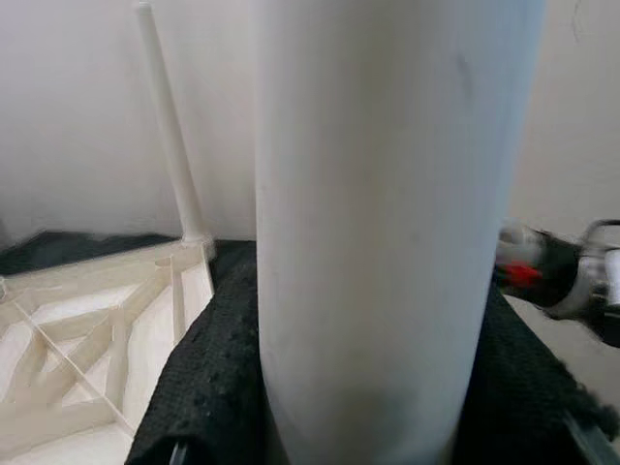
What's the depth to point 545,309, in millimetres?
333mm
How far back from the lens is point 9,308, in millimetres?
563mm
Report the depth value at point 265,355. In millimetres, please.
62mm
I'm trying to figure out if point 543,296 or point 338,83 is closer to the camera. Which?
point 338,83
Depth ordering question: point 310,29 in front of point 173,146 relative to the camera? (yes/no)
yes
